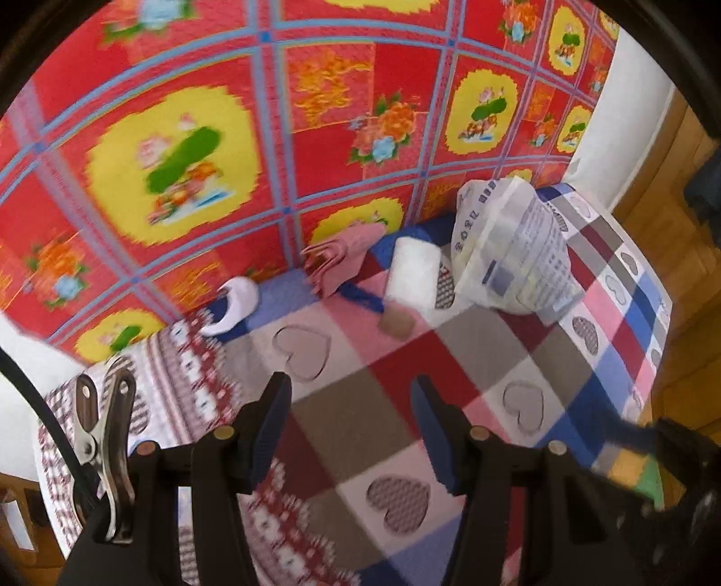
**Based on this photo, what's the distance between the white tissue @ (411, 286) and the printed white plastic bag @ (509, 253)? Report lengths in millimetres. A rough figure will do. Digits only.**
106

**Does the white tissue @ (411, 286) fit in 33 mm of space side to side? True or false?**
false

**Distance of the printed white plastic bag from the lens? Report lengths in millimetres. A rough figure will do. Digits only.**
237

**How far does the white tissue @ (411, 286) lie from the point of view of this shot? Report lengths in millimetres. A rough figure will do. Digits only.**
262

